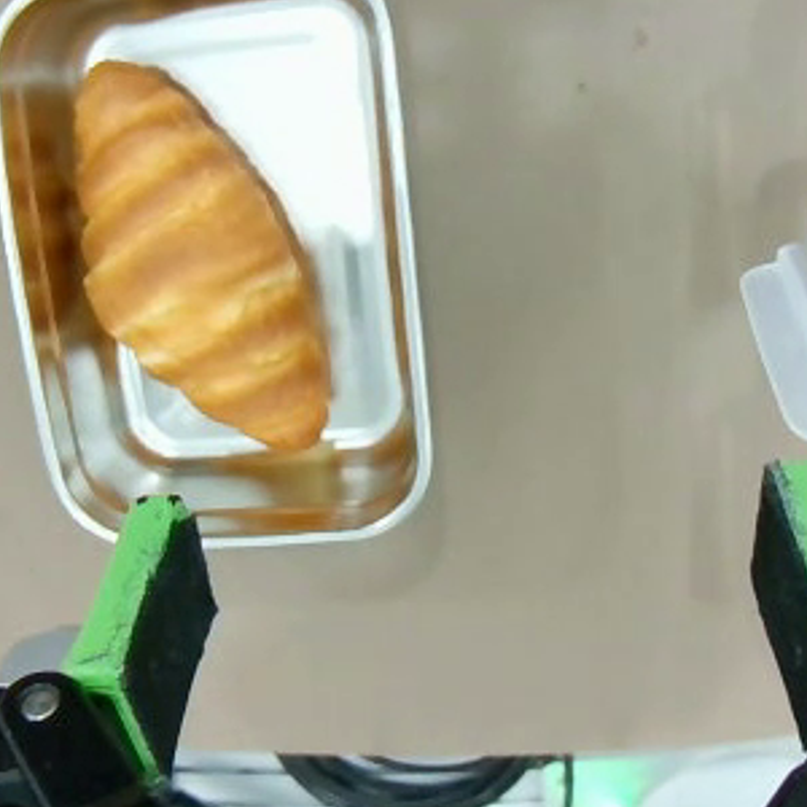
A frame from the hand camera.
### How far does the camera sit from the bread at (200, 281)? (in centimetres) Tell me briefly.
The depth of the bread at (200, 281) is 29.5 centimetres.

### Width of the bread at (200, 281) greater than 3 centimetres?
Yep

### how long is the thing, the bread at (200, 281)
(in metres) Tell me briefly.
Measured along its longest side, the bread at (200, 281) is about 0.143 metres.

